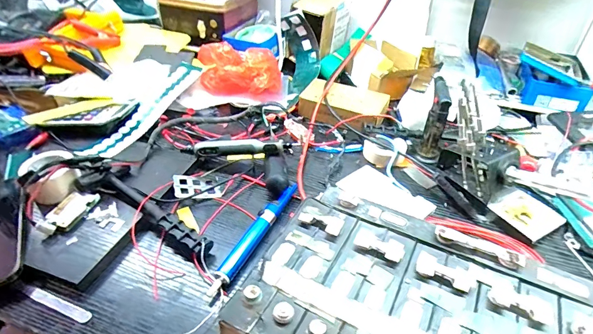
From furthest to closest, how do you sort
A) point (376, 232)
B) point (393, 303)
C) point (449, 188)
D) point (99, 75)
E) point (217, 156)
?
1. point (99, 75)
2. point (217, 156)
3. point (449, 188)
4. point (376, 232)
5. point (393, 303)

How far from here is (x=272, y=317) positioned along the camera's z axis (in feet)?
0.878

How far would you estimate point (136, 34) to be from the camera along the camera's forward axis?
81.2 centimetres

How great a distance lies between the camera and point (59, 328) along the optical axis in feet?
1.167

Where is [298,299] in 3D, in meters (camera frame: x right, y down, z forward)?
(0.001, 0.102, 0.280)

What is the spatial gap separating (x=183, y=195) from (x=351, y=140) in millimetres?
288

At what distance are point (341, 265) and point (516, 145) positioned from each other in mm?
466

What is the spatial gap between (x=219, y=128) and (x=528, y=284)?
50.7 centimetres

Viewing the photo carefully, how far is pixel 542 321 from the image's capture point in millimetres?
272

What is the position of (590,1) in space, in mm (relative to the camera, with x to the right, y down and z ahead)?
(564, -317, 695)

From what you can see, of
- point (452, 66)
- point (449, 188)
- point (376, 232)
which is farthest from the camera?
point (452, 66)

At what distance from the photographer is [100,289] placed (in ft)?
1.298

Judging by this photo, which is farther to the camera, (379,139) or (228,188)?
(379,139)

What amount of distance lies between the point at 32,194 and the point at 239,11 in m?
0.577

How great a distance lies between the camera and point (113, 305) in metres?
0.380

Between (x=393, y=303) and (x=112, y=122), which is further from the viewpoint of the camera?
(x=112, y=122)

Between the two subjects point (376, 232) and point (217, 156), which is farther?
point (217, 156)

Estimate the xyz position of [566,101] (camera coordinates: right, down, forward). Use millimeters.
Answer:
(470, -114, 630)

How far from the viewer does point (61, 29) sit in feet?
2.357

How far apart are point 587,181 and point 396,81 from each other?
0.341 metres

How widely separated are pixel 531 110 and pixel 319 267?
0.575 m

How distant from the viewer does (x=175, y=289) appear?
39.8 cm

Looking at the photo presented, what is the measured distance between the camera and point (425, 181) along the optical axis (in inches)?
21.40
